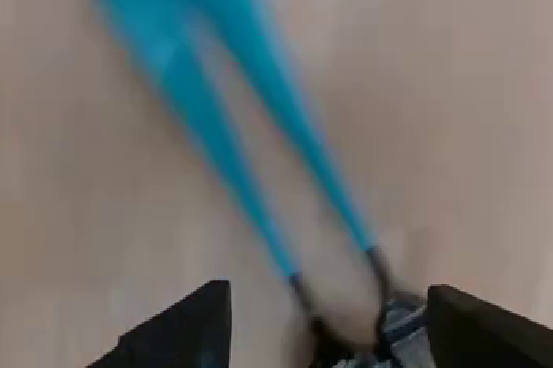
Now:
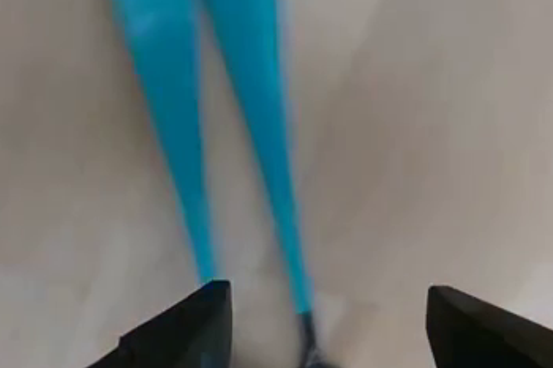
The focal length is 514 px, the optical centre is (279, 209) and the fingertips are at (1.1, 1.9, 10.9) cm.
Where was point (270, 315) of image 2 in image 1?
[342, 262]
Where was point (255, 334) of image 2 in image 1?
[334, 282]
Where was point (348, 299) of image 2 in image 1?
[406, 230]
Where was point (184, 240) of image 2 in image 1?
[243, 214]
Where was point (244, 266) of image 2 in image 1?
[303, 222]
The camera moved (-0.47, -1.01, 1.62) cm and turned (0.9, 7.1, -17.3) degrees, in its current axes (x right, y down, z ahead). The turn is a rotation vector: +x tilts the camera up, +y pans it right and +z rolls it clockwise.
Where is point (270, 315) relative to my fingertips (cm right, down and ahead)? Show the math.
In image 1: (342, 262)
Lens distortion: small
Without the rotation = (342, 262) rotated by (-0.9, -7.1, 17.3) degrees = (259, 277)
Parallax in y = 277 - 315 = -38 px
Pixels from centre = 277 - 209 = 68 px
Depth = (focal length * move down - pixels from centre * move ahead) / parallax = (514 * (-1.01) - 68 * 1.62) / (-38) = (-519.14 - 110.16) / (-38) = -629.3 / (-38) = 16.6 cm
Right of the camera = (x - centre x) * depth / focal length = (270 - 279) * 16.6 / 514 = -0.3 cm
Down from the camera = (y - centre y) * depth / focal length = (315 - 209) * 16.6 / 514 = 3.4 cm
From the fingertips = (right, down, depth) - fingertips = (-0.3, 3.4, 16.6) - (1.1, 1.9, 10.9) = (-1.4, 1.5, 5.7) cm
Would the fingertips close on that exact spot? no
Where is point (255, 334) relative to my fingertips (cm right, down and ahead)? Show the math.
In image 1: (334, 282)
Lens distortion: small
Without the rotation = (334, 282) rotated by (-0.9, -7.1, 17.3) degrees = (246, 293)
Parallax in y = 293 - 334 = -41 px
Pixels from centre = 293 - 209 = 84 px
Depth = (focal length * move down - pixels from centre * move ahead) / parallax = (514 * (-1.01) - 84 * 1.62) / (-41) = (-519.14 - 136.08) / (-41) = -655.22 / (-41) = 16.0 cm
Right of the camera = (x - centre x) * depth / focal length = (255 - 279) * 16.0 / 514 = -0.7 cm
Down from the camera = (y - centre y) * depth / focal length = (334 - 209) * 16.0 / 514 = 3.9 cm
From the fingertips = (right, down, depth) - fingertips = (-0.7, 3.9, 16.0) - (1.1, 1.9, 10.9) = (-1.8, 2.0, 5.1) cm
Would the fingertips close on that exact spot? no
